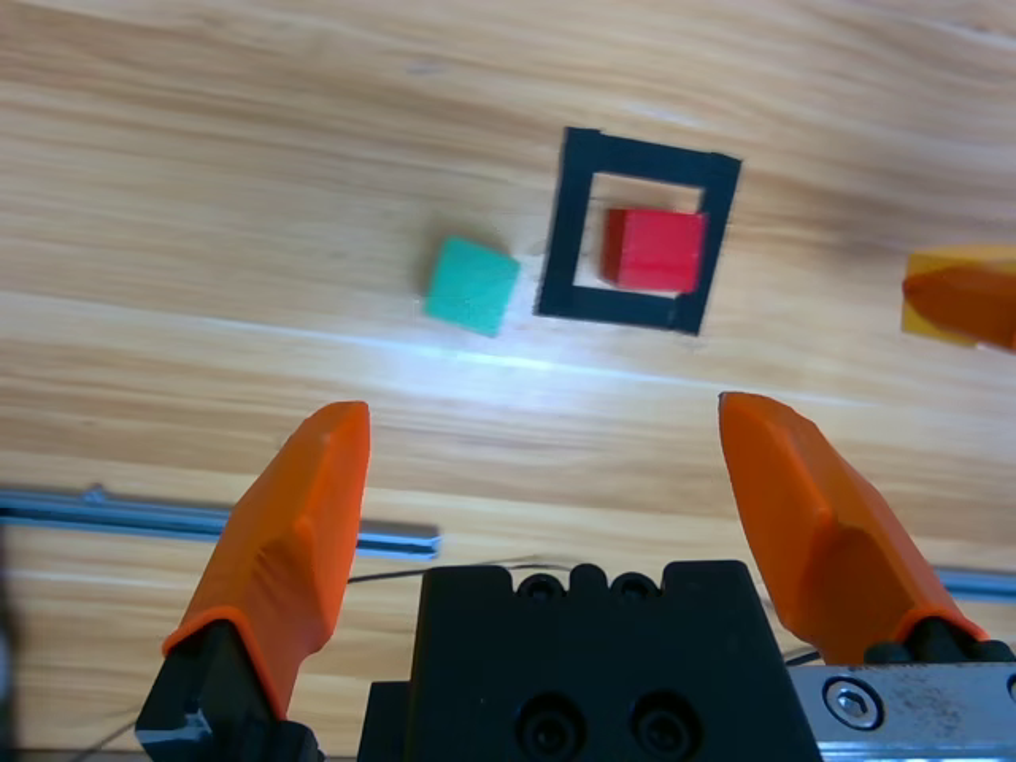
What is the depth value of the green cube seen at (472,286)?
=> 31.2 centimetres.
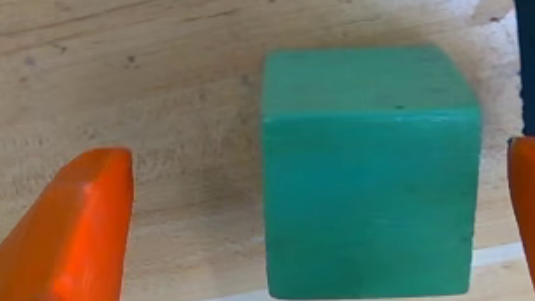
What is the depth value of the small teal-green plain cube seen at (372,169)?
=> 12.7 centimetres.
